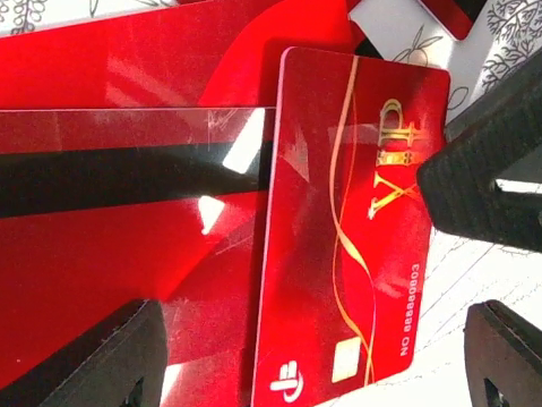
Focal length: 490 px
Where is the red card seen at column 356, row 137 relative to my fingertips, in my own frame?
Right 0.4 inches, up 0.9 inches, forward 1.4 inches.
